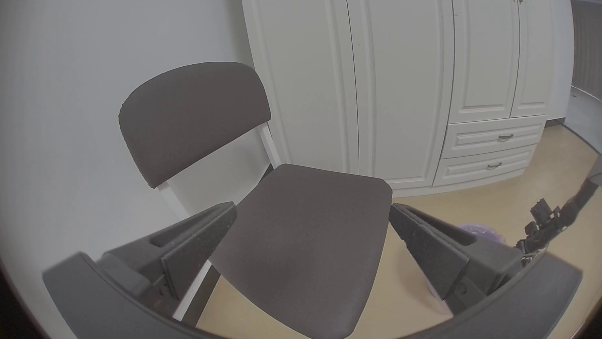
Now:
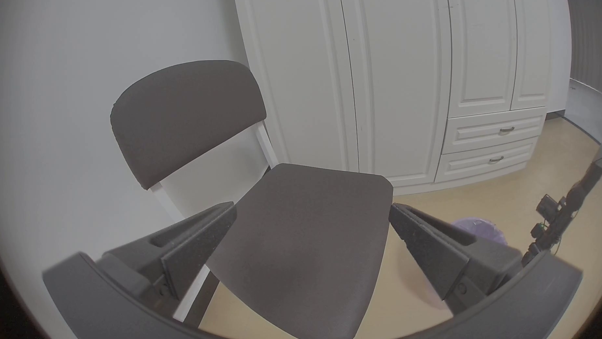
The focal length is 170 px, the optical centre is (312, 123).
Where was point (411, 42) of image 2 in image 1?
[414, 49]
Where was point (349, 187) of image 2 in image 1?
[350, 189]
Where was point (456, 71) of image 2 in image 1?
[458, 78]
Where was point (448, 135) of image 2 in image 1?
[448, 140]
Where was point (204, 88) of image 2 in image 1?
[211, 90]
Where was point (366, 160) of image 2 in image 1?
[366, 162]
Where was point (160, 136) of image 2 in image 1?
[168, 136]
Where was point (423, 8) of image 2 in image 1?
[427, 15]
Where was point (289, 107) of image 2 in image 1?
[293, 109]
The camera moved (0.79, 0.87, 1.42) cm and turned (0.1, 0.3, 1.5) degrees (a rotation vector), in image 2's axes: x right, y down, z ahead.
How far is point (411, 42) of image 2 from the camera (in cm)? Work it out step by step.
Match in image 1: (414, 49)
Lens distortion: too large to triangulate
Depth by eye ≈ 51.8 cm
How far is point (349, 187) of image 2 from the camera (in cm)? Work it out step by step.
Match in image 1: (350, 189)
Lens distortion: small
Corrected for the turn = (350, 189) rotated by (-0.1, -0.3, -1.5) degrees = (351, 188)
Parallax in x = 351 − 349 = 2 px, too small to triangulate
Depth by eye ≈ 40.4 cm
